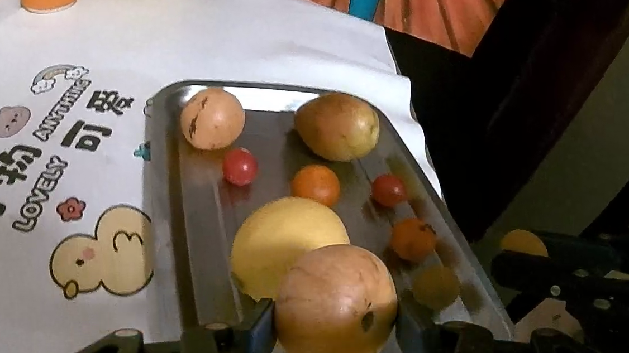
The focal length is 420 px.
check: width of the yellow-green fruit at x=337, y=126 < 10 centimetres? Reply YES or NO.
YES
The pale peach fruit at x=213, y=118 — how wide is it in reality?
4.7 centimetres or so.
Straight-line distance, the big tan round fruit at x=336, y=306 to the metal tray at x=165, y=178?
The distance is about 16.1 centimetres.
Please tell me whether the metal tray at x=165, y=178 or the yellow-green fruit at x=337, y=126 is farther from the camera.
Farther: the yellow-green fruit
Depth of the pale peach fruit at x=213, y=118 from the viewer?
The depth is 27.3 centimetres.
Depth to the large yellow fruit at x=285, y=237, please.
Approximately 19.2 centimetres.
